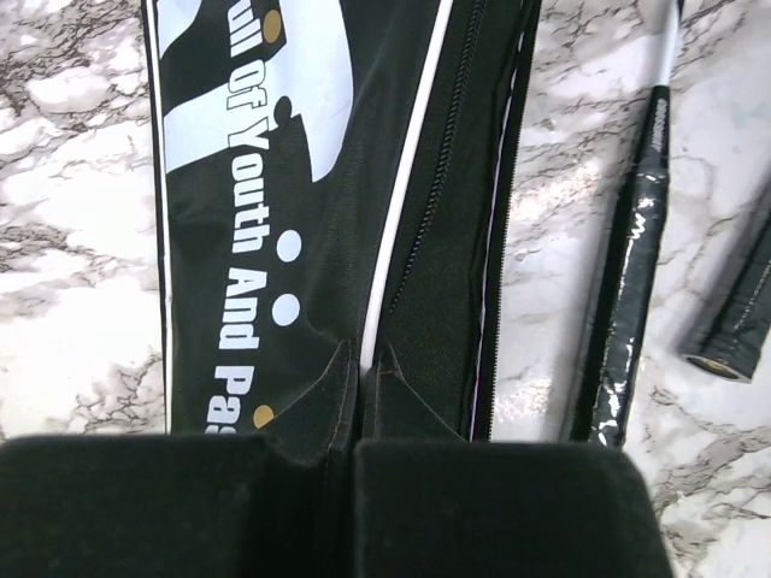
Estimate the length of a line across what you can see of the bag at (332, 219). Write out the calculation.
Real span ≈ 17.2 cm
Edges: (158, 219), (505, 219)
Span in the image = 505 - 158 = 347 px
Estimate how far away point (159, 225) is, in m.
0.233
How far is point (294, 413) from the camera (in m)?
0.091
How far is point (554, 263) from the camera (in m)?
0.239
